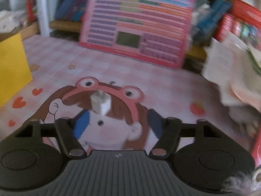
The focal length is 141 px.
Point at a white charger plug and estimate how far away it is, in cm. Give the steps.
Location: (102, 104)
Edges: (90, 103), (111, 103)
Size in pixels = 111 - 90 = 21 px
Physical size ~ 3.3 cm
Depth = focal length * physical size / size in pixels = 141 * 3.3 / 21 = 22.2 cm
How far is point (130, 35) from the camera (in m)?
0.373
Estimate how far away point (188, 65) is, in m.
0.374
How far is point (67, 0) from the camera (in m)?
0.481
